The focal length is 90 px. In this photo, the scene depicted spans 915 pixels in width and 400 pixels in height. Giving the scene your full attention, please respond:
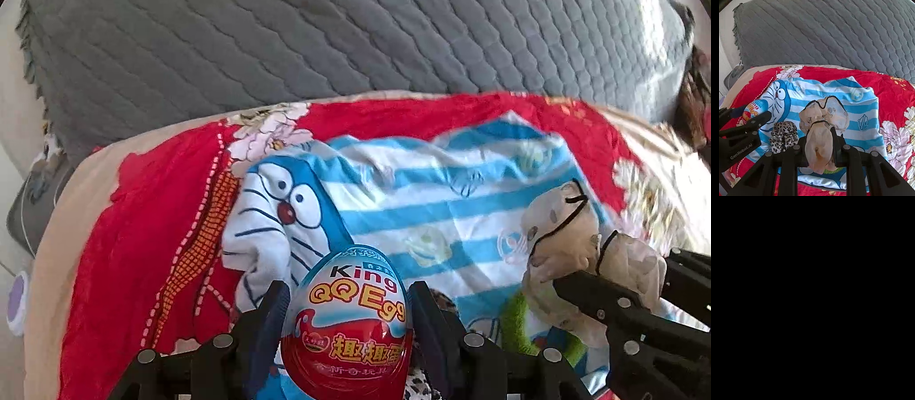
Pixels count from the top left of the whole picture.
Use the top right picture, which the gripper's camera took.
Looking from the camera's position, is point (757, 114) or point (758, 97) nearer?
point (757, 114)

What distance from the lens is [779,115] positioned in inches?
9.72

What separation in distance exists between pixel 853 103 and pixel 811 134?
16.3 cm

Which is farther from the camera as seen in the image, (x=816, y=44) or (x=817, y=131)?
(x=816, y=44)

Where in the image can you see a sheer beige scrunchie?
[823, 120]

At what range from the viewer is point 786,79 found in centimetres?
28.4

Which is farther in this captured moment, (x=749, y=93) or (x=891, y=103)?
(x=749, y=93)

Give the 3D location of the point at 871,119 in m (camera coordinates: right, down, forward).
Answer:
(0.115, 0.043, 0.167)

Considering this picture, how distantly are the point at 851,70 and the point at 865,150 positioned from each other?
1.006 feet

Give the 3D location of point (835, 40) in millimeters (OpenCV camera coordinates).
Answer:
(76, -252, 343)

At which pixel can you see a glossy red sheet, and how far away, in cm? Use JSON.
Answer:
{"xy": [893, 96], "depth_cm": 22.4}

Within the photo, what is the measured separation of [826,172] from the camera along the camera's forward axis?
0.414 feet

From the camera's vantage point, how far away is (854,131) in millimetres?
190

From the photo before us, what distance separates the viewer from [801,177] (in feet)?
0.36

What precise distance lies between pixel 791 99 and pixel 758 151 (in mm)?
173

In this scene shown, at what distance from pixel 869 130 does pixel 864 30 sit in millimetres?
385

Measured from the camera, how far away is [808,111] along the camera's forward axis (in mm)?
107

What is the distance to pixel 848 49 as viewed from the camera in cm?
35.4

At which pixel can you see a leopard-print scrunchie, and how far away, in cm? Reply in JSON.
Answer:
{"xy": [784, 135], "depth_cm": 18.0}

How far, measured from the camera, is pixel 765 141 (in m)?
0.19
